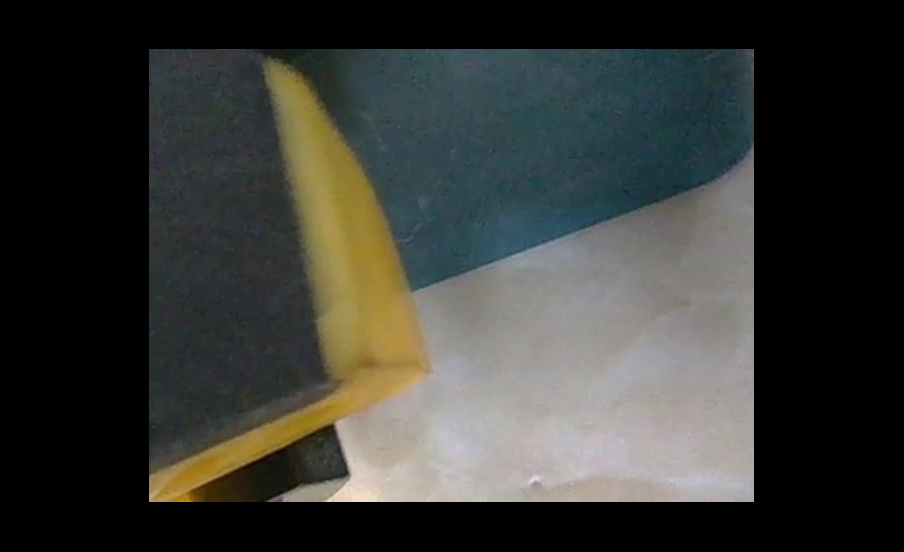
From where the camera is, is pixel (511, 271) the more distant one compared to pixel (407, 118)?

yes

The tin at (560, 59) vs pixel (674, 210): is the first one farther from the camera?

no

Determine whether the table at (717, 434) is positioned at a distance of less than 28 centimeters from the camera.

yes

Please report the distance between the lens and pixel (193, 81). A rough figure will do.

Roughly 7 centimeters from the viewpoint.

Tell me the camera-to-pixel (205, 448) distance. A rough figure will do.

Around 6 centimeters.

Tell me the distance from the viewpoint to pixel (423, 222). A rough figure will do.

Depth: 13 centimeters.

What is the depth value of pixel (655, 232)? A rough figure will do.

About 14 centimeters.

